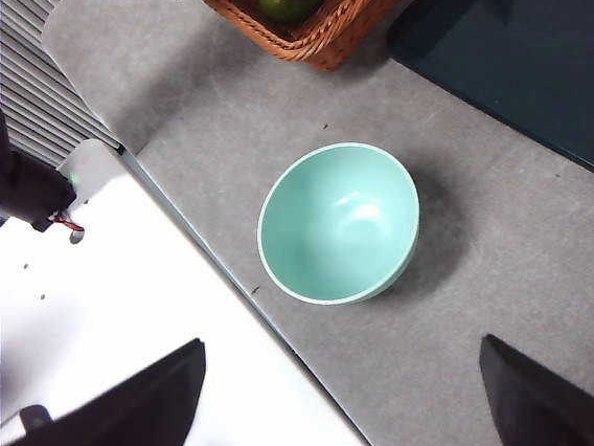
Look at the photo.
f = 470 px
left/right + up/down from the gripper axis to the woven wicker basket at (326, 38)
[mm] 13 millimeters left, then 84 millimeters up
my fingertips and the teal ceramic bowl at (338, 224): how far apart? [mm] Approx. 262 millimeters
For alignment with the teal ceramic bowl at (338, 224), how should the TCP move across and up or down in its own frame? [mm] 4 millimeters left, then 56 millimeters down
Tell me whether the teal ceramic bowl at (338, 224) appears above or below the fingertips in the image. Above
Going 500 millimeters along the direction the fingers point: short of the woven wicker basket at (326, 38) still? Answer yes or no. No
